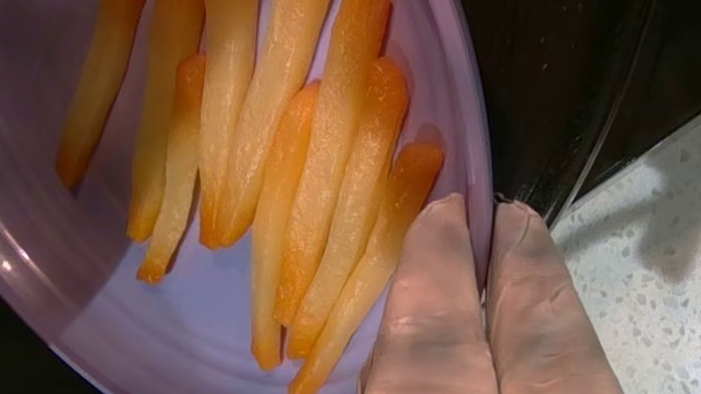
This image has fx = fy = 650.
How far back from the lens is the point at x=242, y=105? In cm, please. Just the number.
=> 18.3
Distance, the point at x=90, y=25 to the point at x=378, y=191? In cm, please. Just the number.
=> 11.7
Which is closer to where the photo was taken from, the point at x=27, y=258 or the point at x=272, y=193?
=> point at x=272, y=193
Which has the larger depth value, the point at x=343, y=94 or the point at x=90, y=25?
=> point at x=90, y=25
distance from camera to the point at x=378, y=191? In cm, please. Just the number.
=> 16.5
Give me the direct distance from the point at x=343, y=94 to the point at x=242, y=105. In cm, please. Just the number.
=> 3.5
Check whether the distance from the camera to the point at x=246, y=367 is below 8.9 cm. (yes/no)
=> No.
